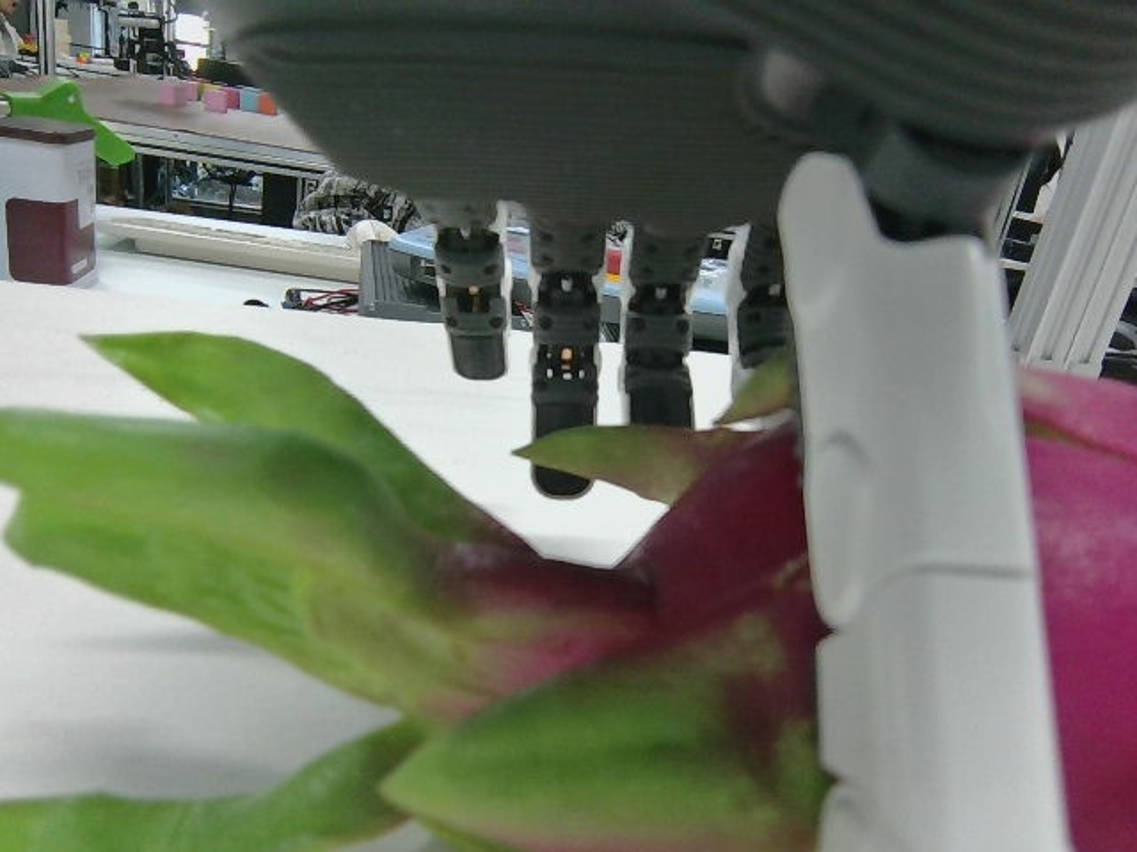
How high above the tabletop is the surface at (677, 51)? Its height is 0.14 m.
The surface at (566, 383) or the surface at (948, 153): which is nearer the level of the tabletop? It's the surface at (566, 383).
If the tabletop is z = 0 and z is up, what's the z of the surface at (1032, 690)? It's 0.10 m up.
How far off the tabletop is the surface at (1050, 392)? It's 0.11 m up.
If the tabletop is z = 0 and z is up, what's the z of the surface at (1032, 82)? It's 0.14 m up.
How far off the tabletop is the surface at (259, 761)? It's 0.00 m up.
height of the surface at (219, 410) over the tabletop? It's 0.08 m up.
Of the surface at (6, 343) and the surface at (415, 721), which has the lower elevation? It's the surface at (6, 343).
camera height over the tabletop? The camera is at 0.13 m.
